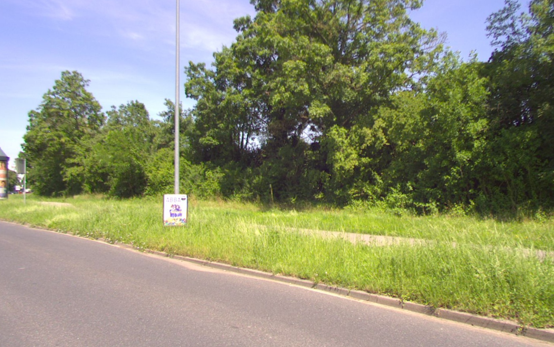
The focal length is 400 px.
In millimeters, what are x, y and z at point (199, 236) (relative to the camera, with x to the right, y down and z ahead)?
(-1843, 1483, 9779)

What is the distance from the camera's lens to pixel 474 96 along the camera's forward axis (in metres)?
17.9

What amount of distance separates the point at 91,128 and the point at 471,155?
5526 cm

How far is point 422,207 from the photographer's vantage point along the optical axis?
18481mm

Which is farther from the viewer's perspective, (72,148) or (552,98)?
(72,148)

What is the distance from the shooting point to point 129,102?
2240 inches

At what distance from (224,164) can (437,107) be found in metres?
20.7

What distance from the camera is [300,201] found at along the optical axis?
25.0m

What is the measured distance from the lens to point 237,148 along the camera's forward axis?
37.8 metres

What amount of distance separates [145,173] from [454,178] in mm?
31550

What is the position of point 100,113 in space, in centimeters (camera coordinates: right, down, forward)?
(-2560, -844, 6030)

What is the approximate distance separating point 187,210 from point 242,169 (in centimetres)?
2055

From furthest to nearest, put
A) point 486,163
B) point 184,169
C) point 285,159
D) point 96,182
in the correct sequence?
point 96,182 > point 184,169 > point 285,159 > point 486,163

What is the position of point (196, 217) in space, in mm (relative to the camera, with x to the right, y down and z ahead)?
(-2300, 1221, 11672)

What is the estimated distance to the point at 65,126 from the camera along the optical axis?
5938 cm

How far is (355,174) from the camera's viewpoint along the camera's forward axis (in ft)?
74.2

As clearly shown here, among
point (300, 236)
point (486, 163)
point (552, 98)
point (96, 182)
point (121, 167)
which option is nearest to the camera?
point (300, 236)

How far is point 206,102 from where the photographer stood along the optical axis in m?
34.6

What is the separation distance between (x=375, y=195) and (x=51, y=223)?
14.6m

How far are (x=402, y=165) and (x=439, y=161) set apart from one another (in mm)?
2129

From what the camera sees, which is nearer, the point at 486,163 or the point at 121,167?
the point at 486,163

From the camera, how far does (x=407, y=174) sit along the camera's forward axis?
19.8 m

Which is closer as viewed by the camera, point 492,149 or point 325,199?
point 492,149
